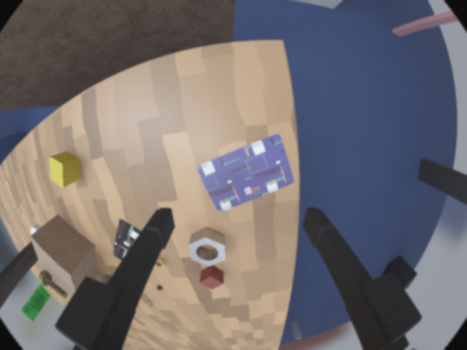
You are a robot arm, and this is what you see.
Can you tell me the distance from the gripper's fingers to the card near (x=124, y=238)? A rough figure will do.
approximately 177 millimetres
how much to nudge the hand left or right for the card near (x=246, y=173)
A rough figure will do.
right: 8 millimetres
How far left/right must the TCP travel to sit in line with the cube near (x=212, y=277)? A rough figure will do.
left: 30 millimetres
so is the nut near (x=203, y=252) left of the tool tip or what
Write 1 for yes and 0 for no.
1
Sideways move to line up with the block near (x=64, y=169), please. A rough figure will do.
left: 198 millimetres
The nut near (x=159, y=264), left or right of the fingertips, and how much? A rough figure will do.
left: 105 millimetres
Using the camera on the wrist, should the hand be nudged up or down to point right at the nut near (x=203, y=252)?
down
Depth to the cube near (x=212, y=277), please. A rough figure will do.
approximately 179 millimetres
